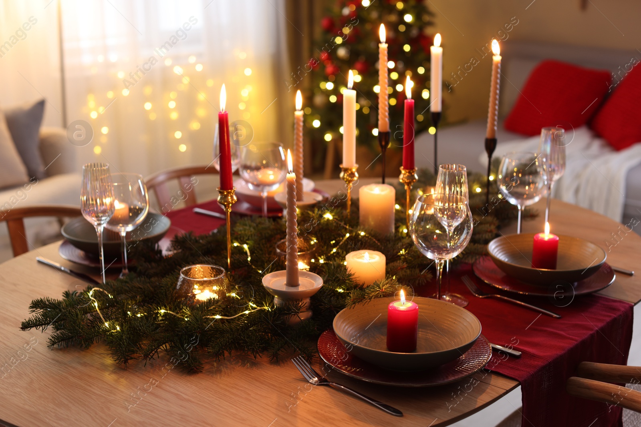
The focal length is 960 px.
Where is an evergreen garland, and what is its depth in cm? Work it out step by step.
Pixel: (252, 309)
Opposite edges: (25, 328), (513, 217)
Apparent size = √((513 - 25)² + (328 - 217)²) = 500 px
True size ≈ 78.9 cm
Distance from the camera = focal length · true size / apparent size = 960 · 78.9 / 500 = 151.5 cm
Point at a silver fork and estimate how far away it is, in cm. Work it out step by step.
Pixel: (323, 381)
Opposite edges: (291, 361), (402, 415)
Apparent size = √((402 - 291)² + (415 - 361)²) = 123 px
True size ≈ 17.5 cm
Distance from the camera = focal length · true size / apparent size = 960 · 17.5 / 123 = 136.6 cm
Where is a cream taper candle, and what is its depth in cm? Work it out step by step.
Pixel: (291, 228)
Opposite edges: (288, 150), (292, 285)
Apparent size = √((292 - 288)² + (285 - 150)²) = 135 px
True size ≈ 20.0 cm
Distance from the camera = focal length · true size / apparent size = 960 · 20.0 / 135 = 142.2 cm
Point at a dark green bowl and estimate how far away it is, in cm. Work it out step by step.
Pixel: (112, 239)
Opposite edges: (65, 237), (168, 228)
Apparent size = √((168 - 65)² + (237 - 228)²) = 103 px
True size ≈ 19.8 cm
Distance from the camera = focal length · true size / apparent size = 960 · 19.8 / 103 = 184.5 cm
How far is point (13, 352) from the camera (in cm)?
143.7
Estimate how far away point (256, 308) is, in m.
1.478
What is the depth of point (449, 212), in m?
1.466
